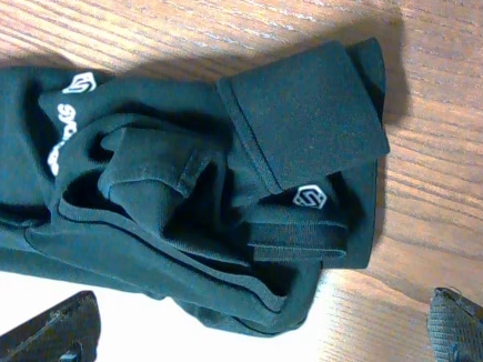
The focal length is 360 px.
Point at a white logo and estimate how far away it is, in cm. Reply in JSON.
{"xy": [310, 198], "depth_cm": 20.8}
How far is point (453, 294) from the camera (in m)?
0.086
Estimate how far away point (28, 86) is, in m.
0.236
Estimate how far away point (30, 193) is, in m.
0.258
